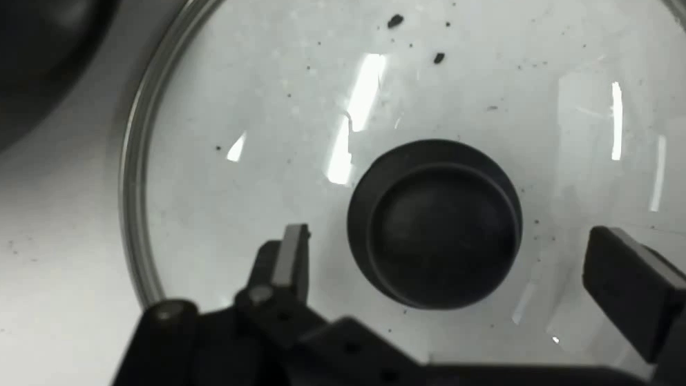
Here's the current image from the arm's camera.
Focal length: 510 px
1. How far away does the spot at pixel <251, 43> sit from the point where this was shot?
20.5 cm
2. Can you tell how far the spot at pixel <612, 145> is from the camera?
19.4 cm
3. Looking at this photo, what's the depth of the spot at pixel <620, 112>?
19.3 cm
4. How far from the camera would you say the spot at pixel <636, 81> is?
19.0 cm
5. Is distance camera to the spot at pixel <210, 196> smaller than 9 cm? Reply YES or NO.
NO
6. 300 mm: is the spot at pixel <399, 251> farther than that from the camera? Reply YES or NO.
NO
